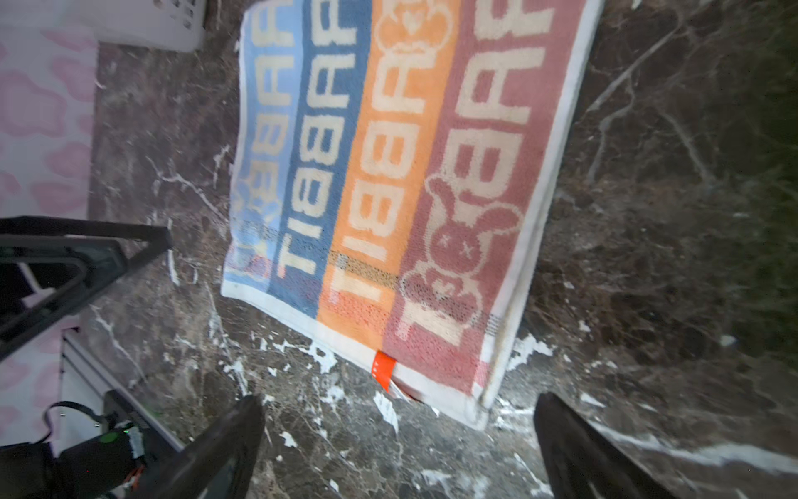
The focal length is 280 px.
> where is the orange tag relative to the camera? answer as x, y, z in m, using x right, y down, z forward.
(-0.009, 0.073, 0.189)
